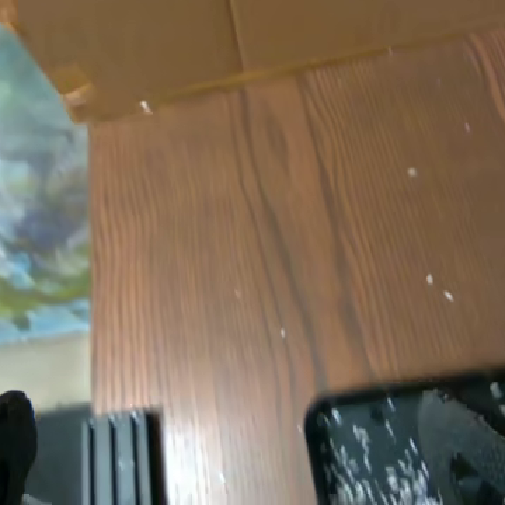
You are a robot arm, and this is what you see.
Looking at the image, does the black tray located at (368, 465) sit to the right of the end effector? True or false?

true

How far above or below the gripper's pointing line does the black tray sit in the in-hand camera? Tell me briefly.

Around 24.0 cm down, I think.

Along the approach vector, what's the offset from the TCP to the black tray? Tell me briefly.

18.1 cm or so.

